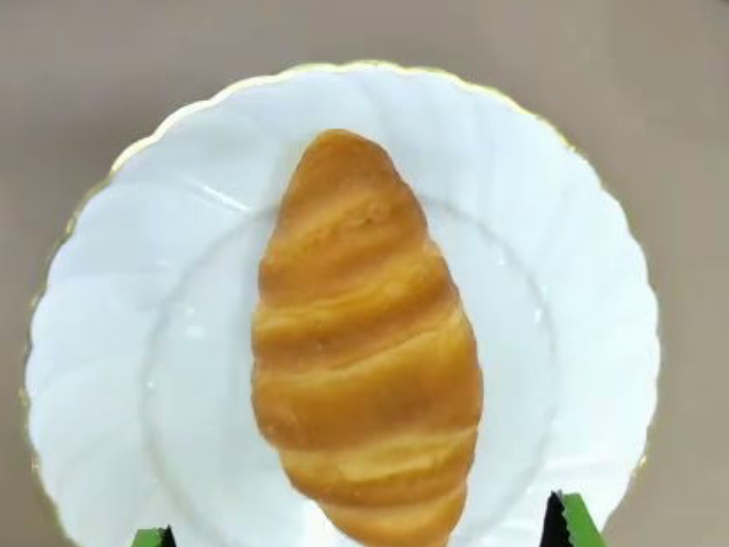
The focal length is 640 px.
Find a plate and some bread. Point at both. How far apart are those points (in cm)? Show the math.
Plate: pixel (143, 436), depth ≈ 20.8 cm
Bread: pixel (368, 383), depth ≈ 17.0 cm
Difference in the image plane ≈ 7.3 cm
Depth difference = 20.8 − 17.0 = 3.8 cm
Distance = √(difference in the image plane² + depth difference²) = √(7.3² + 3.8²) = 8.2 cm
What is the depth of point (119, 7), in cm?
17.7
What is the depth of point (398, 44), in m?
0.189
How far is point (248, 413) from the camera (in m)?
0.211
